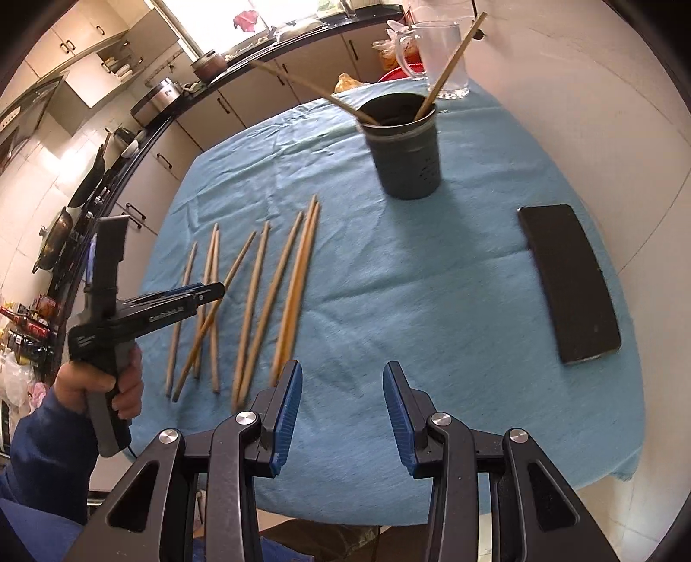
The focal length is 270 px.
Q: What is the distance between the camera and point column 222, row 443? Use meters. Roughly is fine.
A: 0.06 meters from the camera.
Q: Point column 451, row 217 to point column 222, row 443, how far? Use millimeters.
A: Approximately 269 millimeters.
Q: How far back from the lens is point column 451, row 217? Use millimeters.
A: Somewhere near 249 millimeters.
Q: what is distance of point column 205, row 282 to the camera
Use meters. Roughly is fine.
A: Roughly 0.32 meters.
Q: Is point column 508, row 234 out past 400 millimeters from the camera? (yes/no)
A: no
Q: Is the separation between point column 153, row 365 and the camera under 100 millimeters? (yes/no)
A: no
